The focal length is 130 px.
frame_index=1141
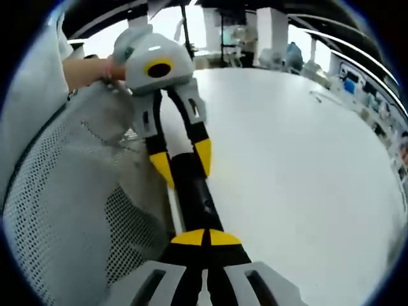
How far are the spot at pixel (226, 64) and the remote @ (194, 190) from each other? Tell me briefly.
Just about 2.214 m.

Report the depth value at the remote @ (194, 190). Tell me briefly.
Maybe 0.153 m.

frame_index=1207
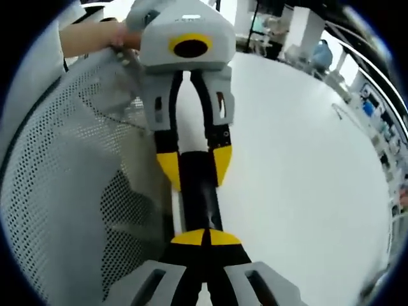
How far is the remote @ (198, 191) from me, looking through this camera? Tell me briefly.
Its depth is about 0.146 m.

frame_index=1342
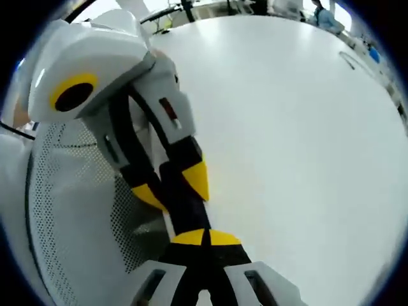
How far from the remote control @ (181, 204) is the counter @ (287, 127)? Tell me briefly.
Approximately 0.151 m.

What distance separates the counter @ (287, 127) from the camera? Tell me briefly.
Roughly 0.141 m.

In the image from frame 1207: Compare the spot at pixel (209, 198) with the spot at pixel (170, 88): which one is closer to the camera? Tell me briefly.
It looks like the spot at pixel (170, 88) is nearer.

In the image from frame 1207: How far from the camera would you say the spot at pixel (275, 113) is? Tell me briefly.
Roughly 0.246 m.

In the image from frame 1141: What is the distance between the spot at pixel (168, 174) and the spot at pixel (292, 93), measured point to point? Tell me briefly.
Estimated: 0.530 m.

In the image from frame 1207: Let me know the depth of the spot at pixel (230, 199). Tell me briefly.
0.154 m from the camera.

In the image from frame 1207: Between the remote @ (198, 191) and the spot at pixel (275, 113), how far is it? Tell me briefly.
My estimate is 0.233 m.

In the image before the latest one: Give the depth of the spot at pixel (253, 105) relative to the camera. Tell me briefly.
Looks like 0.252 m.

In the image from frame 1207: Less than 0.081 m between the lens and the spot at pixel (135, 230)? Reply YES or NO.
NO

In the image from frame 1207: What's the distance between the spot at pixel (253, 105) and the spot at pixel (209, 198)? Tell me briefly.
Close to 0.217 m.

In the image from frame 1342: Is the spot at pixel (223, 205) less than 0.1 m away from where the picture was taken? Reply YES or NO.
NO

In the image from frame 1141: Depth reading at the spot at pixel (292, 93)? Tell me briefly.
About 0.389 m from the camera.

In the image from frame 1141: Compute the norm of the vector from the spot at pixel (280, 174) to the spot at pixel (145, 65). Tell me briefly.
Just about 0.215 m.

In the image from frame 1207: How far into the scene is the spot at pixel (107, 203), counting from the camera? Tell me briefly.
That's 0.134 m.

